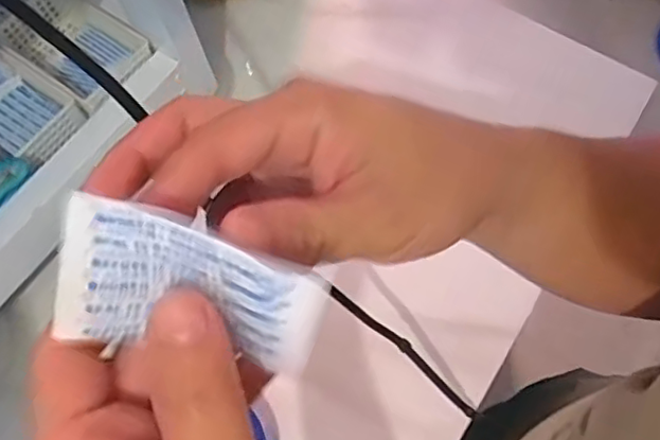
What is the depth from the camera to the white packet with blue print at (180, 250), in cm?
19.2
